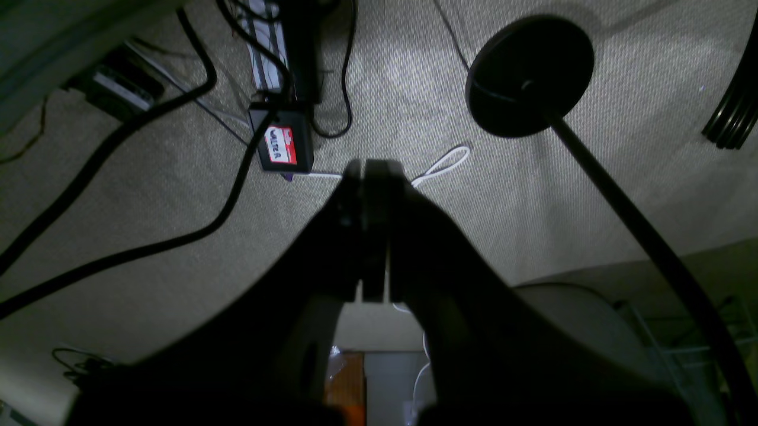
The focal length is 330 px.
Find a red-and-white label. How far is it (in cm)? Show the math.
Pixel: (280, 144)
Endpoints: (277, 126), (283, 163)
Span in the image = √((283 − 277)² + (163 − 126)²) = 37 px
Actual span ≈ 7.0 cm
Distance from the camera = focal length × actual span ÷ span in the image = 330 × 7.0 ÷ 37 = 62.4 cm
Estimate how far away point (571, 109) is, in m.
0.623
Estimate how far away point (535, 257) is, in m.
0.958
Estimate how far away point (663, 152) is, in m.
0.698
